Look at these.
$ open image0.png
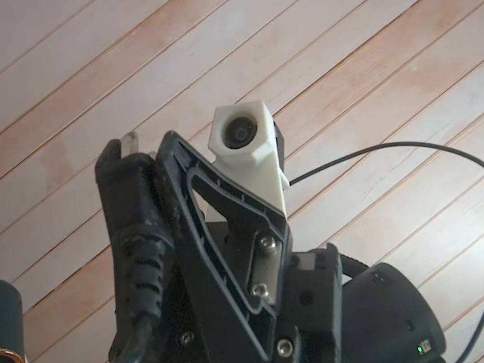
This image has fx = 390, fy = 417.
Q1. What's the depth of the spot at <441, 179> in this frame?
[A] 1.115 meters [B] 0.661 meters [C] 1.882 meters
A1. B

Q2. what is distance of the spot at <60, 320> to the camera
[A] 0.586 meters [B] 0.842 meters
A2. A

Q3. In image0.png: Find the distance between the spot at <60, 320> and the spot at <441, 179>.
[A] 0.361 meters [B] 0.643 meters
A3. B

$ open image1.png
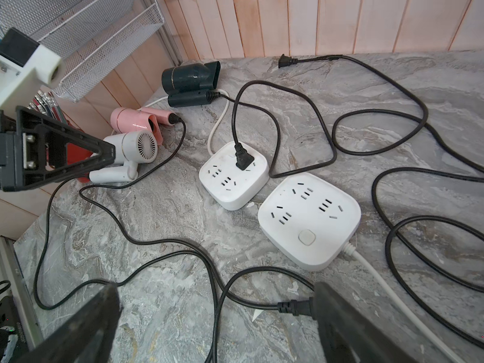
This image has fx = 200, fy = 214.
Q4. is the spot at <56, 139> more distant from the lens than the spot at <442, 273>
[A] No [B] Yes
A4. A

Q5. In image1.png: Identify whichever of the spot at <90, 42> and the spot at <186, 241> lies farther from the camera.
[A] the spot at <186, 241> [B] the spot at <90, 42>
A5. B

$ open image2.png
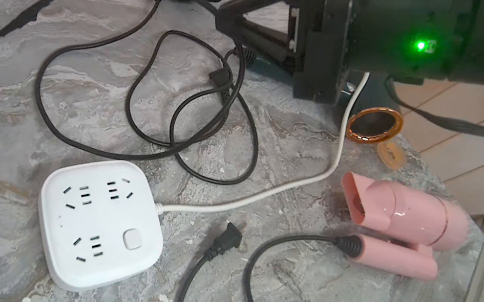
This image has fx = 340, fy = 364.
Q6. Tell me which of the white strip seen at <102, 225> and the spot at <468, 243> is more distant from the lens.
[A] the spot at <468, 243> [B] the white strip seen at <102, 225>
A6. A

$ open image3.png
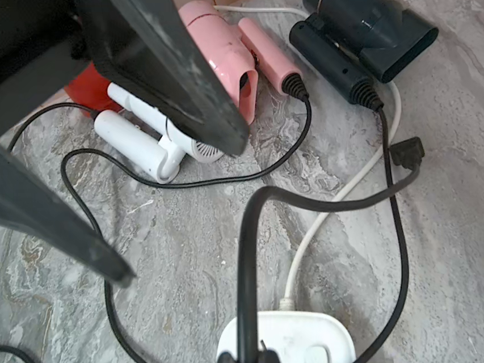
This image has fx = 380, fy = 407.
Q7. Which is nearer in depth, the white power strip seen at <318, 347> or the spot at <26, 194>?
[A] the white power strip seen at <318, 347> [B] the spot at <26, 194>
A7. B

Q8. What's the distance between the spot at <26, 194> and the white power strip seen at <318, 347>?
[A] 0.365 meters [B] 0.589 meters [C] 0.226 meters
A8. C

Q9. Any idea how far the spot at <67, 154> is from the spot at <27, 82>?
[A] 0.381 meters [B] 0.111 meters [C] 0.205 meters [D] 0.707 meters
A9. A

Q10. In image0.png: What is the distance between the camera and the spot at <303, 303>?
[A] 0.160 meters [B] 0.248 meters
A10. A

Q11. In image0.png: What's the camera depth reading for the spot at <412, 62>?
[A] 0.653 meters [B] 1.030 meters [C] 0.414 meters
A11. A

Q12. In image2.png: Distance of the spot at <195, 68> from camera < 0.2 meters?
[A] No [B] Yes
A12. A

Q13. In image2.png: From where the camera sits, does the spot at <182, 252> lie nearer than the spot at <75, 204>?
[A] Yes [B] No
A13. B

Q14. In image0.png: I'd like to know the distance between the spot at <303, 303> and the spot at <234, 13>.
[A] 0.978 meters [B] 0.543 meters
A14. B

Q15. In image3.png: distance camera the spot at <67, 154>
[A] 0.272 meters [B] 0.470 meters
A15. B

